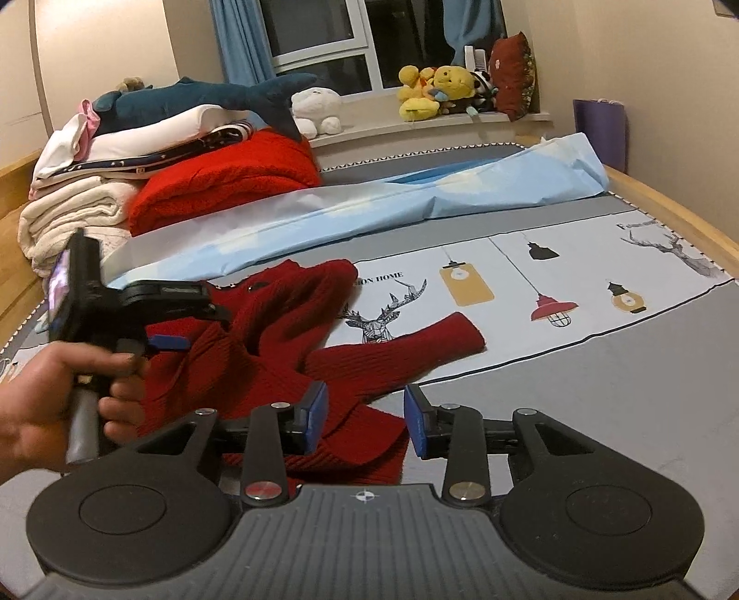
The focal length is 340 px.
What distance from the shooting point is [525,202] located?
2.385 ft

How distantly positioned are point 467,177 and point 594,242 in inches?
15.82

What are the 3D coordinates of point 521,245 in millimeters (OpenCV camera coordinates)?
(290, -121, 599)

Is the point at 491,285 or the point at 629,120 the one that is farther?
the point at 629,120

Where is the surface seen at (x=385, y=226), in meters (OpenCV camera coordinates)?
(0.042, -0.187, 0.755)

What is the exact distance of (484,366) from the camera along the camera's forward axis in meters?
0.396

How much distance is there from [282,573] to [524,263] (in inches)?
23.57

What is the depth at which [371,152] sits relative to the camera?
1.291m

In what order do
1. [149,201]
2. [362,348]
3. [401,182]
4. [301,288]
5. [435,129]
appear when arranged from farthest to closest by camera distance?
[435,129], [401,182], [149,201], [301,288], [362,348]

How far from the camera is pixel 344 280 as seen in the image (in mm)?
529

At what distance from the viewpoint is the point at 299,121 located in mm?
1253

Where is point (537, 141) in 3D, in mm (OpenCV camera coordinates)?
(710, -704, 1195)

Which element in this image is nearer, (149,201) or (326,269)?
(326,269)

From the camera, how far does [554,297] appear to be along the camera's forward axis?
1.526ft

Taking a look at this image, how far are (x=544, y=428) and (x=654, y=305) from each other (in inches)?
19.83

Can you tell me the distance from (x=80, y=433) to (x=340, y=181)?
1.080 m

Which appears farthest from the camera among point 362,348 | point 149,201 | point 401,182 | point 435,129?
point 435,129

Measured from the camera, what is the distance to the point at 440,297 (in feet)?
1.712

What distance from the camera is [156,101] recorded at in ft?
2.758

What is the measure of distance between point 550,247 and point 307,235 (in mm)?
520

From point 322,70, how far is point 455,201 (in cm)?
168.5

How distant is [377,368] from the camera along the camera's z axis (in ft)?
1.300

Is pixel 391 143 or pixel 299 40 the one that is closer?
pixel 391 143
